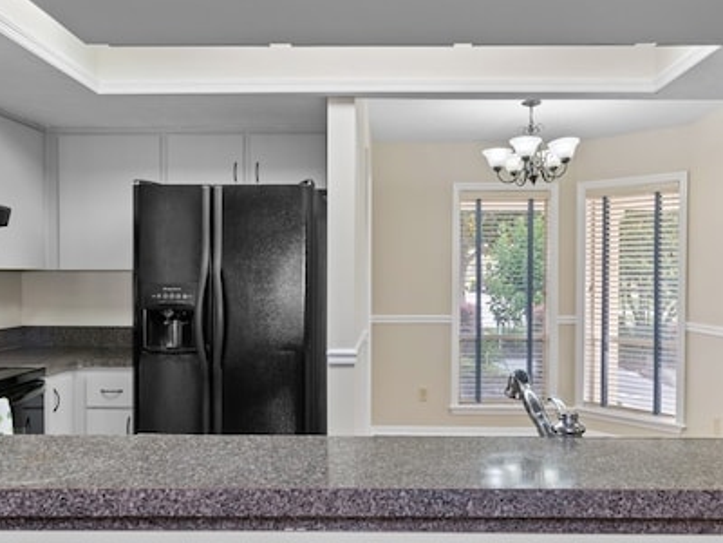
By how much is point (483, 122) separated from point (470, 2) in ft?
11.4

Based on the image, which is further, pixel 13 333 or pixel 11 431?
pixel 13 333

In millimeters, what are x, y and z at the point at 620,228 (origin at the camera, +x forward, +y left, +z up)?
(5186, -1882, 307)

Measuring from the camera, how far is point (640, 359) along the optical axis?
202 inches

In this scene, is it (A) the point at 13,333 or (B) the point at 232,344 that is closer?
(B) the point at 232,344

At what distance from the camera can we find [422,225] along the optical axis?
5.48 m

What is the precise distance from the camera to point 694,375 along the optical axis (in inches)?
186

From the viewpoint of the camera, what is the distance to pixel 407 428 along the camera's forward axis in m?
5.53

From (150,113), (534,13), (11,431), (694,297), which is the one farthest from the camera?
(694,297)

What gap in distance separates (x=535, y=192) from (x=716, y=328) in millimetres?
1644

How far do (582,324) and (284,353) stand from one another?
2.98 meters

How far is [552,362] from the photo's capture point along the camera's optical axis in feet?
17.9

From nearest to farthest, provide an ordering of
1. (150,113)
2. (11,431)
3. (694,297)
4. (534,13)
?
(534,13)
(11,431)
(150,113)
(694,297)

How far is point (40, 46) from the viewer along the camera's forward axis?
2722 millimetres

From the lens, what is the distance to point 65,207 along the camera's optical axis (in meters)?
4.03

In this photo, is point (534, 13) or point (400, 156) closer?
point (534, 13)

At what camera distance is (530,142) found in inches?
162

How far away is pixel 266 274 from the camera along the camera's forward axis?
3171 millimetres

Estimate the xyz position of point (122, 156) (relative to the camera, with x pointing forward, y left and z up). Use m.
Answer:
(4.02, 1.31, 0.63)

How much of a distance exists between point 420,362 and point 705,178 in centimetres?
238

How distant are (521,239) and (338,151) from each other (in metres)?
2.62

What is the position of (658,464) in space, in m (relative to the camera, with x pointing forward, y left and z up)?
(1.02, -0.43, -0.28)

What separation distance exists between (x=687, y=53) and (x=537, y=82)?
596 millimetres
